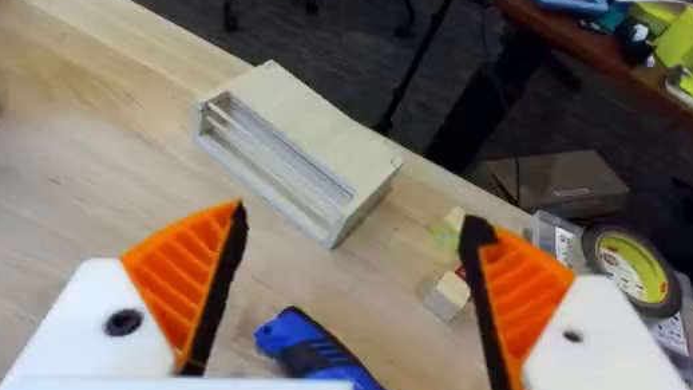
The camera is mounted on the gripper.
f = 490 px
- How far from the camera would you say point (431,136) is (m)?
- 2.059 metres
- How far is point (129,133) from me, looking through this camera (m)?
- 0.475 metres
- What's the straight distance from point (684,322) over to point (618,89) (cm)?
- 274.5 centimetres
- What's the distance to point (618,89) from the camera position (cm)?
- 284.8 centimetres
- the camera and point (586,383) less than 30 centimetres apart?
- yes
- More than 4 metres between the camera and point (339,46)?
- no
